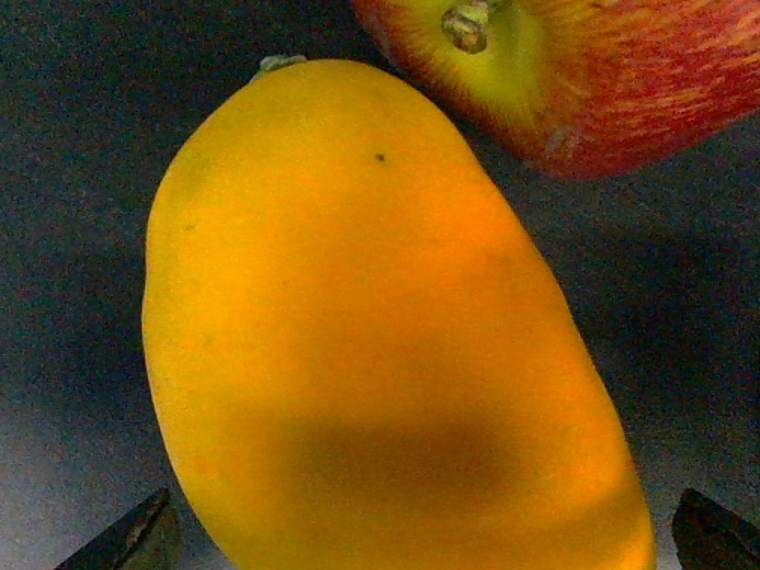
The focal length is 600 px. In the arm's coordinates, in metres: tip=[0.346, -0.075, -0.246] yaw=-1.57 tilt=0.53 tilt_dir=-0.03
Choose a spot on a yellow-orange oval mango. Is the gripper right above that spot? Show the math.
Yellow-orange oval mango: at (395, 380)
Going straight down, the gripper lands at: (411, 505)
Error right in the image ≈ -0.005 m
Error up in the image ≈ 0.022 m
Image right, in the arm's axes = (cos(yaw), sin(yaw)) = (cos(-1.57), sin(-1.57)) = (0.001, -1.000)
Image up, in the arm's axes = (-sin(yaw), cos(yaw)) = (1.000, 0.001)
Move = error right * image right + error up * image up = -0.005 * (0.001, -1.000) + 0.022 * (1.000, 0.001) = (0.022, 0.005) m
Target = tip + move = (0.346, -0.075) + (0.022, 0.005) = (0.368, -0.070) m
Length of the move = sqrt(0.022^2 + 0.005^2) = 0.023 m
Lined up (within 0.02 m)? 0.023 >= 0.02, so no
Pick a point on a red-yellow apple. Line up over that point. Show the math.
Red-yellow apple: at (621, 77)
Going straight down, the gripper lands at: (411, 505)
Error right in the image ≈ 0.020 m
Error up in the image ≈ 0.056 m
Image right, in the arm's axes = (cos(yaw), sin(yaw)) = (cos(-1.57), sin(-1.57)) = (0.001, -1.000)
Image up, in the arm's axes = (-sin(yaw), cos(yaw)) = (1.000, 0.001)
Move = error right * image right + error up * image up = 0.020 * (0.001, -1.000) + 0.056 * (1.000, 0.001) = (0.056, -0.020) m
Target = tip + move = (0.346, -0.075) + (0.056, -0.020) = (0.402, -0.095) m
Length of the move = sqrt(0.056^2 + (-0.020)^2) = 0.059 m
Already lined up (within 0.02 m)? 0.059 >= 0.02, so no
